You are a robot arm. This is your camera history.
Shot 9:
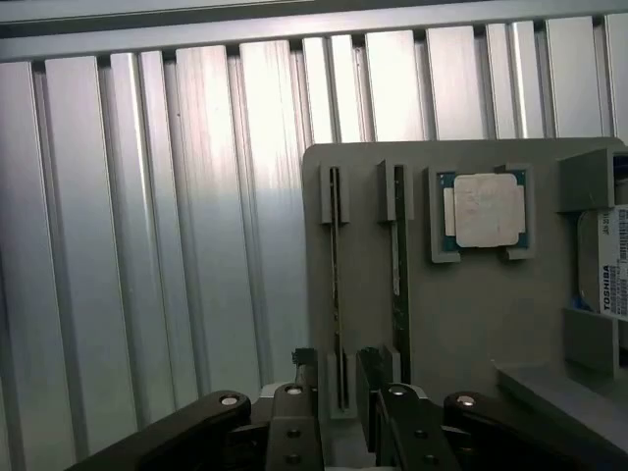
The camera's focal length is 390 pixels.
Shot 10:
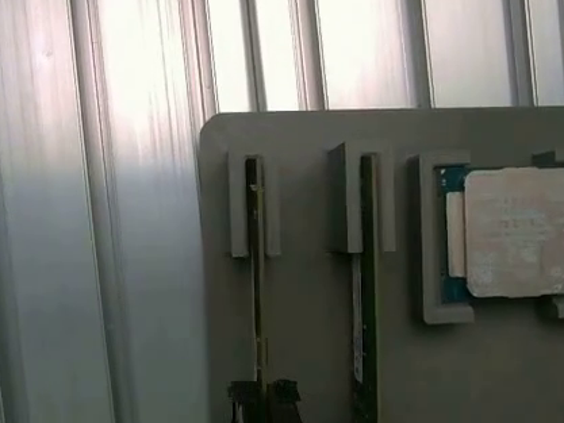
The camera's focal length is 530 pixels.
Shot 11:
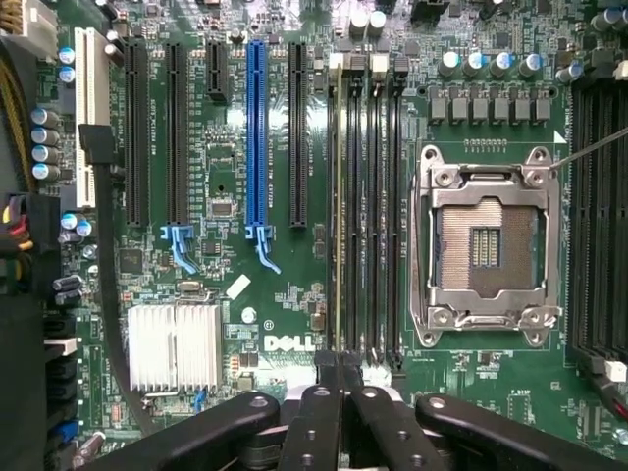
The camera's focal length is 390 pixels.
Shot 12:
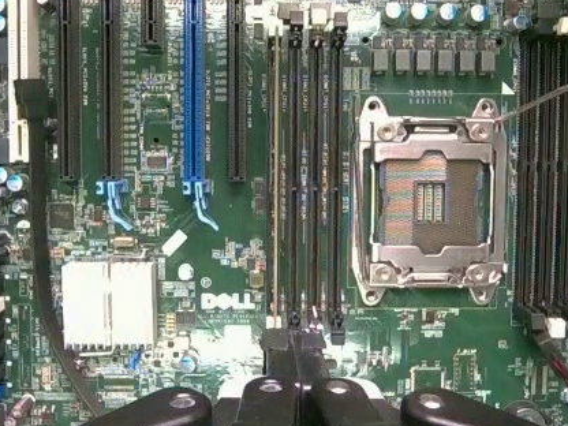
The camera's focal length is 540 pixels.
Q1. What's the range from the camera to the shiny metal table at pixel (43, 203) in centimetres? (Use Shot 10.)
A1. 18.4 centimetres, roughly.

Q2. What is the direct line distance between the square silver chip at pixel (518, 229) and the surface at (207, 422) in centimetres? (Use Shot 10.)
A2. It comes to 12.6 centimetres.

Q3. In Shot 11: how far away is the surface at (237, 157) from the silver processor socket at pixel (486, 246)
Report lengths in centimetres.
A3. Roughly 13.6 centimetres in a straight line.

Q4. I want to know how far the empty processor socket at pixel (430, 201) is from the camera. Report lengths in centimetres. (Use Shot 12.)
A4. Approximately 26.9 centimetres.

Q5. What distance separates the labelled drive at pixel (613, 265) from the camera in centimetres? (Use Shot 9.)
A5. 20.9 centimetres or so.

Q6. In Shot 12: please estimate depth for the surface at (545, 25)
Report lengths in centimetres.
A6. The depth is 24.7 centimetres.

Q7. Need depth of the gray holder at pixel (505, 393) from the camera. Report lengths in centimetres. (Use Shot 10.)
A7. About 19.7 centimetres from the camera.

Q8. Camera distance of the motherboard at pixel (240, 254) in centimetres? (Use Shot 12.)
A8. Its depth is about 27.1 centimetres.

